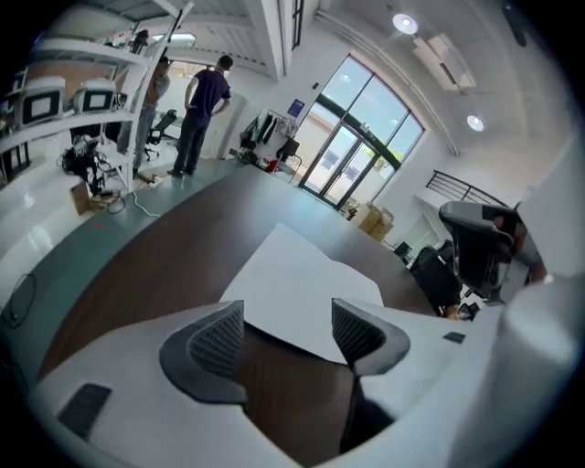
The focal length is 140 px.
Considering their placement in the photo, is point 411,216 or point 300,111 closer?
point 300,111

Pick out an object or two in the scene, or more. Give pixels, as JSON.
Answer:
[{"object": "black office chair", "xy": [437, 277]}, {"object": "notebook", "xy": [292, 284]}]

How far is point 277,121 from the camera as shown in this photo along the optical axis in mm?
2915

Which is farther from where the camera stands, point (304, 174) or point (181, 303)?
point (304, 174)

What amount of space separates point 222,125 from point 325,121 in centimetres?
285.4

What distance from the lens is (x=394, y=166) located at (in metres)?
3.956

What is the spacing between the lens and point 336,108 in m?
3.058

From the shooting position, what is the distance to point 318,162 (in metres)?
4.048

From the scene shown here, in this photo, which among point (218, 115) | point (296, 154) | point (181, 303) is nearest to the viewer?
point (181, 303)

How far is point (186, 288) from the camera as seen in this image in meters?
0.176

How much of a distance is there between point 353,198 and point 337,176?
1.033 metres

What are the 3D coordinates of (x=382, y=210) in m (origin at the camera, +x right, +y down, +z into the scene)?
(3.387, -0.837, 4.545)

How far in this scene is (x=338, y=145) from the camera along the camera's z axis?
12.282ft

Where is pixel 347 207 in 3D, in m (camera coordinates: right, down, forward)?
(2.114, -0.948, 4.905)

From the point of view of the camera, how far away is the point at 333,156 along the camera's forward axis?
3.954m

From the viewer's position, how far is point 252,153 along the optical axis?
339.6cm

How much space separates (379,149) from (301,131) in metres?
2.645

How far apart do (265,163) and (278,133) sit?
86.2 cm
